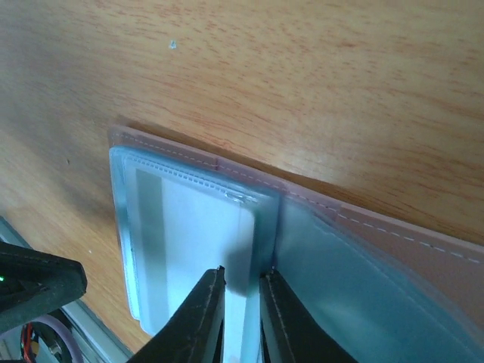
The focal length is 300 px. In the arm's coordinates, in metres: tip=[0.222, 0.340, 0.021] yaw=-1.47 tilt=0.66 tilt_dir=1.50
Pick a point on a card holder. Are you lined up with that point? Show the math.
Card holder: at (195, 211)
Going straight down, the gripper lands at: (241, 284)
Gap right in the image ≈ -0.018 m
Gap up in the image ≈ 0.022 m
Image right, in the arm's axes = (cos(yaw), sin(yaw)) = (cos(-1.47), sin(-1.47)) = (0.101, -0.995)
Image up, in the arm's axes = (-sin(yaw), cos(yaw)) = (0.995, 0.101)
Move = gap right · image right + gap up · image up = -0.018 · (0.101, -0.995) + 0.022 · (0.995, 0.101) = (0.020, 0.020) m
New position = tip + move = (0.222, 0.340) + (0.020, 0.020) = (0.242, 0.360) m
Length of the move = √(0.020² + 0.020²) = 0.028 m
Lined up (within 0.02 m)? 0.028 ≥ 0.02, so no
